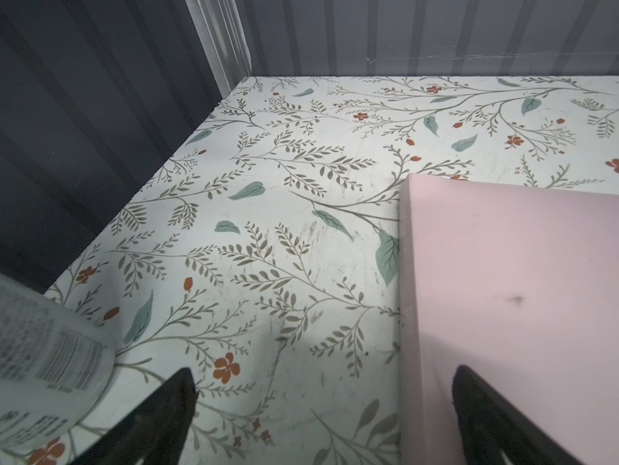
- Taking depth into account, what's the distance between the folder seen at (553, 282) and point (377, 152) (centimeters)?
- 15.7 cm.
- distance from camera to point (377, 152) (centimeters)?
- 23.7 cm.
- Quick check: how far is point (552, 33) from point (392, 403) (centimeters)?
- 40.6 cm.
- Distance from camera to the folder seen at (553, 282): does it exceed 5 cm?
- Yes.
